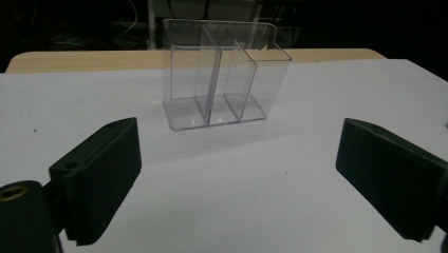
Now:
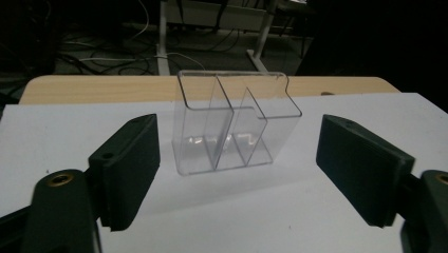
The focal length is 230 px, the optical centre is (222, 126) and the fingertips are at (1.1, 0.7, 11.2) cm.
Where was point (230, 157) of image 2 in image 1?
[223, 114]
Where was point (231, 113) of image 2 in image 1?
[219, 54]
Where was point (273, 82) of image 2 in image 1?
[261, 32]
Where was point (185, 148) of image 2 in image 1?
[176, 106]
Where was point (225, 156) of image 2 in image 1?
[217, 113]
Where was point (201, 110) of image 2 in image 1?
[187, 49]
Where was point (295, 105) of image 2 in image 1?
[284, 52]
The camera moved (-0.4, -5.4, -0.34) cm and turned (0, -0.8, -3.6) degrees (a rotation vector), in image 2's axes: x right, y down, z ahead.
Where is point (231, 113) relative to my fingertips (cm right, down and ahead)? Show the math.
Same point in image 1: (219, 54)
Lens distortion: small
Corrected for the turn = (219, 54) rotated by (0, 0.8, 3.6) degrees = (227, 54)
Disparity in y = 54 − 113 = -59 px
Pixels from centre = 54 − 126 = -72 px
Depth = (focal length × move down − pixels from centre × move ahead) ÷ disparity = (230 × (-5.4) − (-72) × (-0.34)) ÷ (-59) = (-1242 − 24.48) ÷ (-59) = -1266.48 ÷ (-59) = 21.5 cm
Right of the camera = (x − centre x) × depth ÷ focal length = (231 − 222) × 21.5 ÷ 230 = 0.8 cm
Down from the camera = (y − centre y) × depth ÷ focal length = (113 − 126) × 21.5 ÷ 230 = -1.2 cm
From the fingertips = (right, down, depth) − fingertips = (0.8, -1.2, 21.5) − (1.1, 0.7, 11.2) = (-0.3, -1.9, 10.3) cm
Would the fingertips close on that exact spot? no
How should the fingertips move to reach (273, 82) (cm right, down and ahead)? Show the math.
Same point in image 1: (261, 32)
Lens distortion: small
Corrected for the turn = (261, 32) rotated by (0, 0.8, 3.6) degrees = (270, 34)
Disparity in y = 34 − 82 = -48 px
Pixels from centre = 34 − 126 = -92 px
Depth = (focal length × move down − pixels from centre × move ahead) ÷ disparity = (230 × (-5.4) − (-92) × (-0.34)) ÷ (-48) = (-1242 − 31.28) ÷ (-48) = -1273.28 ÷ (-48) = 26.5 cm
Right of the camera = (x − centre x) × depth ÷ focal length = (273 − 222) × 26.5 ÷ 230 = 5.9 cm
Down from the camera = (y − centre y) × depth ÷ focal length = (82 − 126) × 26.5 ÷ 230 = -5.1 cm
From the fingertips = (right, down, depth) − fingertips = (5.9, -5.1, 26.5) − (1.1, 0.7, 11.2) = (4.8, -5.8, 15.3) cm
Would the fingertips close on that exact spot? no
